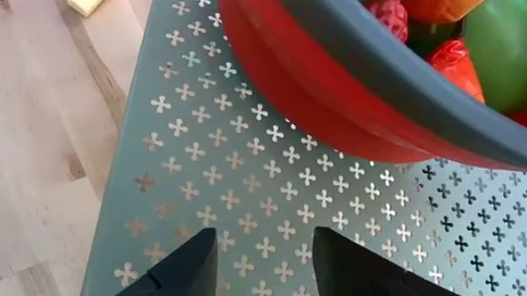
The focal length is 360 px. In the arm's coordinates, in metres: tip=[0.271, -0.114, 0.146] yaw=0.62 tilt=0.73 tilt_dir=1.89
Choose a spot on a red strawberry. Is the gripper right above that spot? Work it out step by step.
Red strawberry: at (397, 20)
Where the gripper would land: (252, 256)
Error right in the image ≈ 0.020 m
Error up in the image ≈ 0.054 m
Image right, in the arm's axes = (cos(yaw), sin(yaw)) = (cos(0.62), sin(0.62)) = (0.814, 0.581)
Image up, in the arm's axes = (-sin(yaw), cos(yaw)) = (-0.581, 0.814)
Move = error right * image right + error up * image up = 0.020 * (0.814, 0.581) + 0.054 * (-0.581, 0.814) = (-0.015, 0.056) m
New position = tip + move = (0.271, -0.114) + (-0.015, 0.056) = (0.256, -0.058) m
Length of the move = sqrt((-0.015)^2 + 0.056^2) = 0.058 m
Lined up (within 0.02 m)? 0.058 >= 0.02, so no
